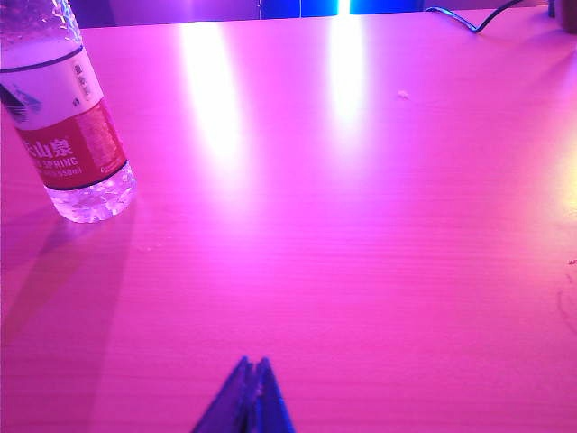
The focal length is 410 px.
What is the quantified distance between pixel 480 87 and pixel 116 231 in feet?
1.43

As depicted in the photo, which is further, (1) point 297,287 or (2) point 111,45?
(2) point 111,45

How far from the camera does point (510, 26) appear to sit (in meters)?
0.68

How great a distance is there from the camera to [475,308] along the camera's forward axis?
244 mm

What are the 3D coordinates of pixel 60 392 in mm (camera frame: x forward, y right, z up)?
(217, -123, -94)

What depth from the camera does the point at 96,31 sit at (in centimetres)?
83.2

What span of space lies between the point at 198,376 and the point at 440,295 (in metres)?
0.15

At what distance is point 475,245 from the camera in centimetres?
28.5

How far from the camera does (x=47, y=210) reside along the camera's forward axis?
349mm

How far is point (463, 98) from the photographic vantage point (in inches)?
18.63

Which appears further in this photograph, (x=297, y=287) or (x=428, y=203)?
(x=428, y=203)

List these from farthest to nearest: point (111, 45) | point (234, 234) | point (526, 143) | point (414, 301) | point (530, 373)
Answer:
point (111, 45) > point (526, 143) > point (234, 234) > point (414, 301) > point (530, 373)

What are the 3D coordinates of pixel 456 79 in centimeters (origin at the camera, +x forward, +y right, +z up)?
(51.8, 20.5, 17.0)

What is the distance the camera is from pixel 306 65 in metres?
0.60

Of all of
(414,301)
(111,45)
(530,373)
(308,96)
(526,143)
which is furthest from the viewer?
(111,45)

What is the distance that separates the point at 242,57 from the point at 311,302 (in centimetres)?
49.9

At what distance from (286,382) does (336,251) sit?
10.3 centimetres

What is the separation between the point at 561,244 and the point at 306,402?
0.21m

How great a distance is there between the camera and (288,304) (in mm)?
254

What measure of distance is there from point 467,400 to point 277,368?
0.315ft

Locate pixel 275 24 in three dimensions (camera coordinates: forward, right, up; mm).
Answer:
(784, -35, 363)

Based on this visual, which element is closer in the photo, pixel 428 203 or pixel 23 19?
pixel 23 19

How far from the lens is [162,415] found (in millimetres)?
204
